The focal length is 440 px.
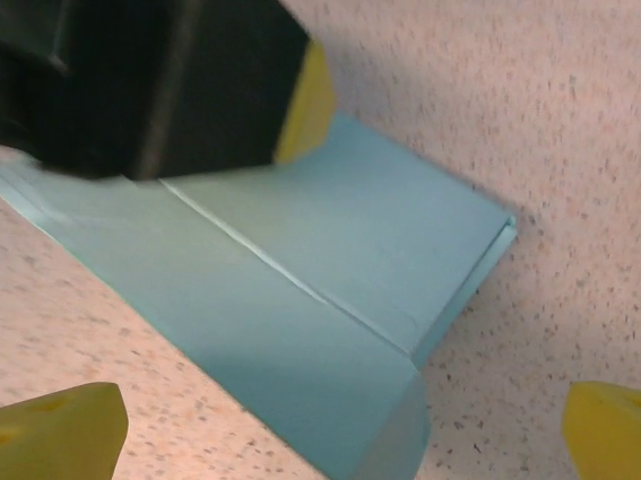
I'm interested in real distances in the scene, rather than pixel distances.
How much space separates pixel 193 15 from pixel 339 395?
94 mm

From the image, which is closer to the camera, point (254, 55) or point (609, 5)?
point (254, 55)

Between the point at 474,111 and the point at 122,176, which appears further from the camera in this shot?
the point at 474,111

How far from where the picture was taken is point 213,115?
0.108m

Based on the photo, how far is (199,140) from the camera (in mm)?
108

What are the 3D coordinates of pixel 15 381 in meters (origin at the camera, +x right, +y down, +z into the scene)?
(-0.150, 0.069, 0.221)

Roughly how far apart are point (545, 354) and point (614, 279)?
0.182ft

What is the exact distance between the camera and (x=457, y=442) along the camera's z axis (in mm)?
194

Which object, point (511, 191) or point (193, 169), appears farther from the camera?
point (511, 191)

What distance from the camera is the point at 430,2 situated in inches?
11.95

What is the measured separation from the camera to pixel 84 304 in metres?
0.234

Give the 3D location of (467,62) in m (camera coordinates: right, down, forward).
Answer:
(0.094, -0.114, 0.280)

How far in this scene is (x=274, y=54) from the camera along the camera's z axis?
112 mm

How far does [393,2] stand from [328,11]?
0.152 feet

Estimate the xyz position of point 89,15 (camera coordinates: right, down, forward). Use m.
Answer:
(-0.047, -0.046, 0.091)

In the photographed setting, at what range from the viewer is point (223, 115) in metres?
0.110

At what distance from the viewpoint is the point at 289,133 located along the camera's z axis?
0.404 ft

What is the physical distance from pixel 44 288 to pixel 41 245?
0.026 m

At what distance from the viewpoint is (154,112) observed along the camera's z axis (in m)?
0.102

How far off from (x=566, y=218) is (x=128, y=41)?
8.78 inches

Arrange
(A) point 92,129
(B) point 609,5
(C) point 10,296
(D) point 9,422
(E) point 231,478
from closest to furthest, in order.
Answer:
(D) point 9,422 → (A) point 92,129 → (E) point 231,478 → (C) point 10,296 → (B) point 609,5

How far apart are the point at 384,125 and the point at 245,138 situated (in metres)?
0.166

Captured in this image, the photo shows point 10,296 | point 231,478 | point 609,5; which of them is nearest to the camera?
point 231,478
